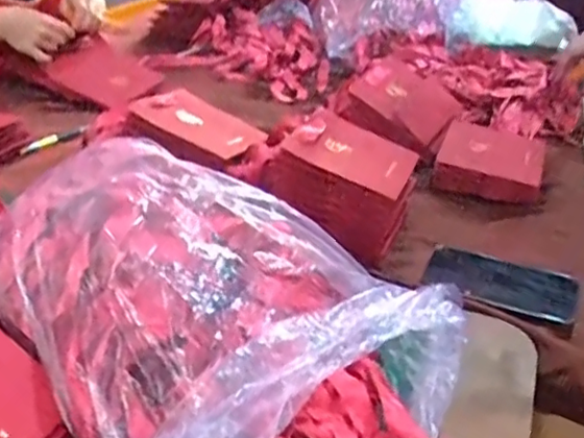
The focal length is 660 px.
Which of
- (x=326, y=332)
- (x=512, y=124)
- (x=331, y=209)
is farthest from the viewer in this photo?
(x=512, y=124)

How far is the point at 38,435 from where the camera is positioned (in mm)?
472

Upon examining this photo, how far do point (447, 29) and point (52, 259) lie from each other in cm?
105.6

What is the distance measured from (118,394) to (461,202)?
540 mm

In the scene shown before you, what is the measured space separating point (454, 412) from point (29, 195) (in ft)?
1.34

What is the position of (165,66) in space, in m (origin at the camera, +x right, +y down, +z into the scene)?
(-0.232, -0.281, 1.223)

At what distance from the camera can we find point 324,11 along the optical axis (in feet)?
4.25

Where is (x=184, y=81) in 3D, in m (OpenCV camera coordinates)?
(-0.197, -0.251, 1.220)

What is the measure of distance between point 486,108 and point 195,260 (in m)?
0.71

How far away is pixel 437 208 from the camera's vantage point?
84.0 centimetres

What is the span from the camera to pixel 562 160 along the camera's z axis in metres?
1.04

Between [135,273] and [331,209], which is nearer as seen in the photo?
[135,273]

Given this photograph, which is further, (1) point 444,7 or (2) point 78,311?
(1) point 444,7

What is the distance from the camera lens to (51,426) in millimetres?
477

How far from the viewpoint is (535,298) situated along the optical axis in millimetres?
664

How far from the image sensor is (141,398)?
1.486 ft

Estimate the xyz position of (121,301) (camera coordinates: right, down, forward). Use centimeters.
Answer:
(-11.8, 5.8, 46.4)

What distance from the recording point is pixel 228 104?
1.18 metres

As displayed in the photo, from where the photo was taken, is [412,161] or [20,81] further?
[20,81]

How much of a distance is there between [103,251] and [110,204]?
47 mm

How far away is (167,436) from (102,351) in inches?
3.13

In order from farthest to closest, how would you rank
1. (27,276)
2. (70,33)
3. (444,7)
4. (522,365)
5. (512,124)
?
(444,7) → (70,33) → (512,124) → (522,365) → (27,276)

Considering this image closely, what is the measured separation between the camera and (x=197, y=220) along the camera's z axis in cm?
51.0
